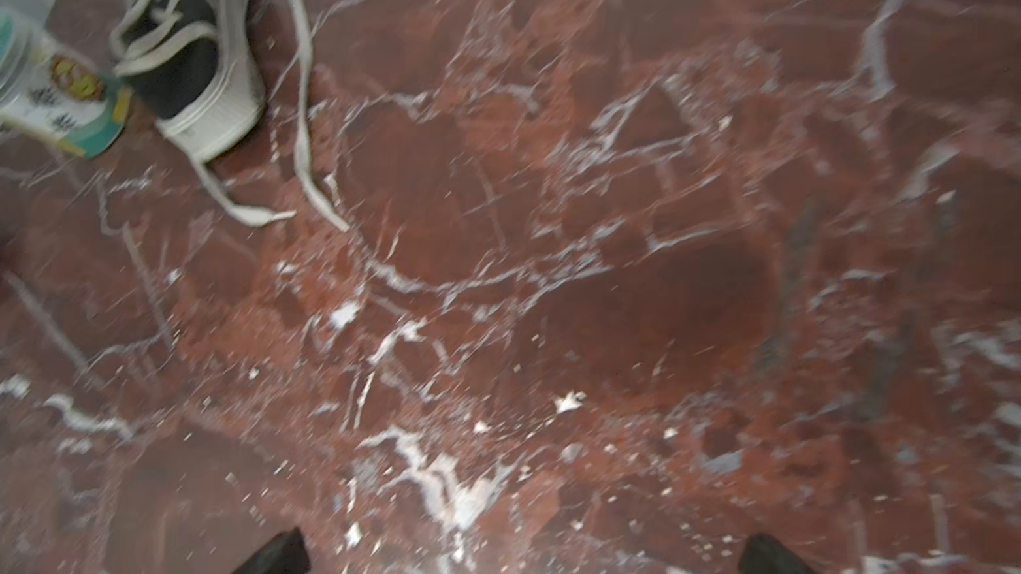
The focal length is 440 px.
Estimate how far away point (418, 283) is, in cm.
27.9
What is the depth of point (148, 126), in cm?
41.4
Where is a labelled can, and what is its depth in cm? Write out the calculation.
Pixel: (34, 81)
Edges: (18, 128), (63, 46)
Size in pixels = sqrt((63 - 18)^2 + (128 - 46)^2) = 94 px
Real size: about 7.6 cm
Depth = focal length * real size / size in pixels = 440 * 7.6 / 94 = 35.6 cm
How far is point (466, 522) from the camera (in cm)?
23.4
